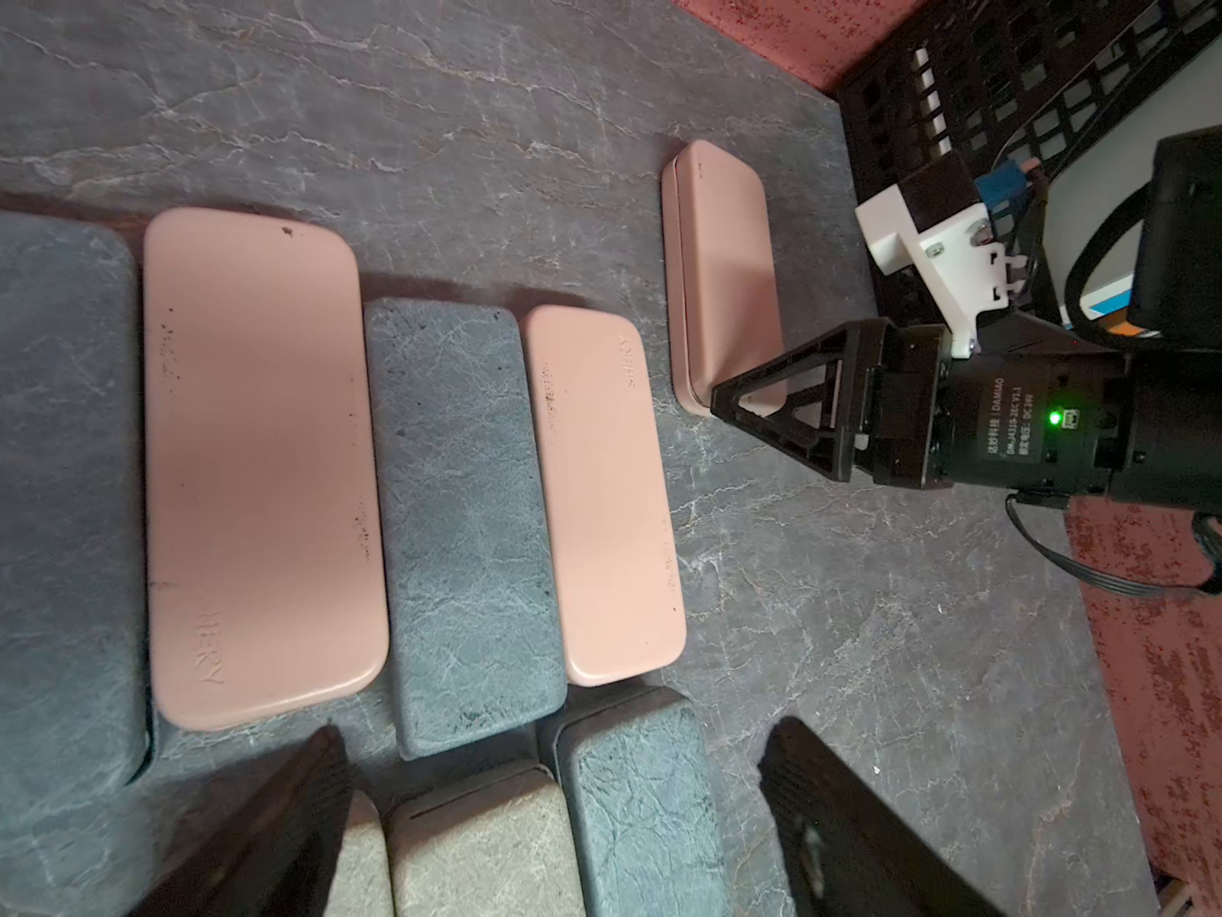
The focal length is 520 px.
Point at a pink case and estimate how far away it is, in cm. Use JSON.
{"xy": [267, 594], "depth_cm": 16.6}
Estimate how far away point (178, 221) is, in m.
0.18
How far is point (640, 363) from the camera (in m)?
0.27
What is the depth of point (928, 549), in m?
0.41
